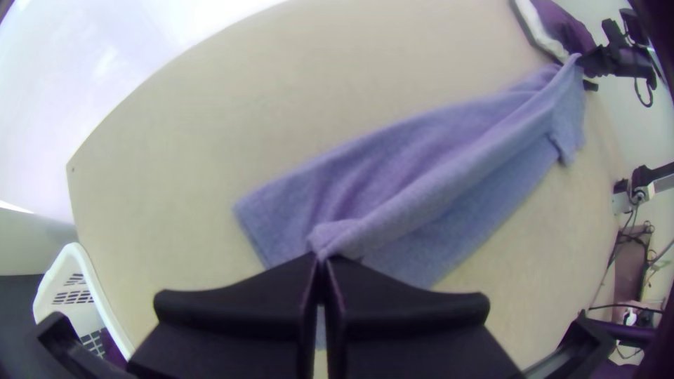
Tell me the distance from the camera to point [366, 22]. (Unit: inches) Tell me briefly.
=> Approximately 10.3 inches.
Point [366, 22] to point [272, 13], how far? (Unit: inches) Tell me briefly.
=> I'd say 5.1 inches.
Measure how far point [459, 221] and point [512, 269] are from each other. (Unit: inches) Tell me briefly.
=> The distance is about 4.5 inches.
Give the depth of point [512, 269] relative to the camera. (Unit: inches) Tell me briefly.
=> Point [512, 269] sits about 8.5 inches away.
